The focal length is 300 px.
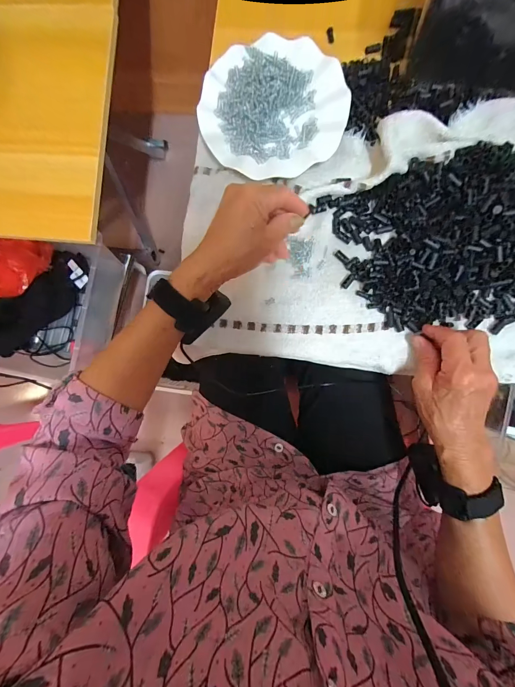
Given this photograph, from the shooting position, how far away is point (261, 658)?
182 millimetres

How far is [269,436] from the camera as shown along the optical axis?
0.455m

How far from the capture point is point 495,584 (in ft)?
0.978

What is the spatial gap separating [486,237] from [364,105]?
223 mm

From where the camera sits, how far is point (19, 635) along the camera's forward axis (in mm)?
158

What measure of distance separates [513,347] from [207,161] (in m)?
0.446

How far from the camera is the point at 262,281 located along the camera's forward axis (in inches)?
15.18

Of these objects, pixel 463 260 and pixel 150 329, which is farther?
pixel 463 260

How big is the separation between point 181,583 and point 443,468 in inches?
10.87

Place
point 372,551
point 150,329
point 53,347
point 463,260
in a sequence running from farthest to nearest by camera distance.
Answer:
1. point 53,347
2. point 463,260
3. point 372,551
4. point 150,329

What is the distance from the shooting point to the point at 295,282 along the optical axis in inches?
15.20

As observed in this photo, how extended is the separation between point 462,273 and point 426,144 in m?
0.158

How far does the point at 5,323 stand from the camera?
64.0 cm

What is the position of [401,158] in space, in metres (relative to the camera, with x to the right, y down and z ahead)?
(0.170, -0.218, 0.357)

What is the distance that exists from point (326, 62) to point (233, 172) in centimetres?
17.8

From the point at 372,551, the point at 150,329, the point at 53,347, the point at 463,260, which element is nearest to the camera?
the point at 150,329

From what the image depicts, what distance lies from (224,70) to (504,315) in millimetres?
462

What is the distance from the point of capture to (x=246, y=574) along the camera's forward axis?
0.245 meters

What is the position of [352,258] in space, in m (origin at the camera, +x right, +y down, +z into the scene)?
(0.119, -0.106, 0.378)

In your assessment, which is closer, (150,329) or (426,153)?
(150,329)

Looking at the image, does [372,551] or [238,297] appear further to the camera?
[238,297]

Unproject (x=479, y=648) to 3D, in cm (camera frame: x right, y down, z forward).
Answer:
(20.8, 28.7, 28.5)

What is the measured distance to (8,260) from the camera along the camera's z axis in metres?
0.579
